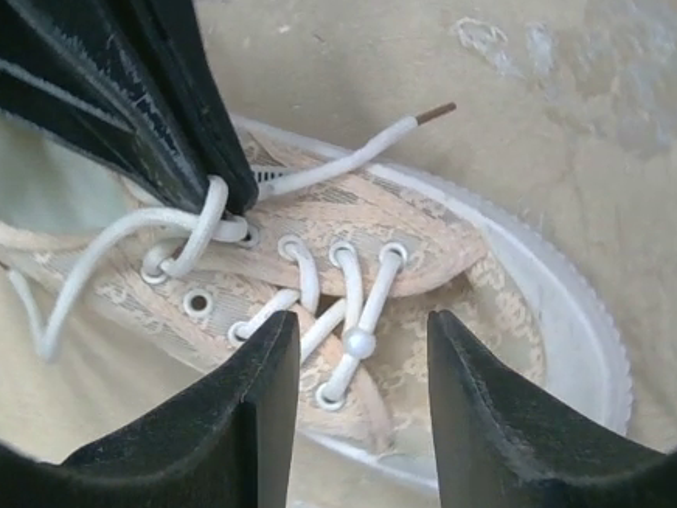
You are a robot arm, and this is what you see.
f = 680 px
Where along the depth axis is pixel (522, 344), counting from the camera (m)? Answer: 0.196 m
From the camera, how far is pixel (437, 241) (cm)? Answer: 20.3 cm
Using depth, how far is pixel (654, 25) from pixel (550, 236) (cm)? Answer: 8.9 cm
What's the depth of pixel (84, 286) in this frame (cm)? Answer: 19.8 cm
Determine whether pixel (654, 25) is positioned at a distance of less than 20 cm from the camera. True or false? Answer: False
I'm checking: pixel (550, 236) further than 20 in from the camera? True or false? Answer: False
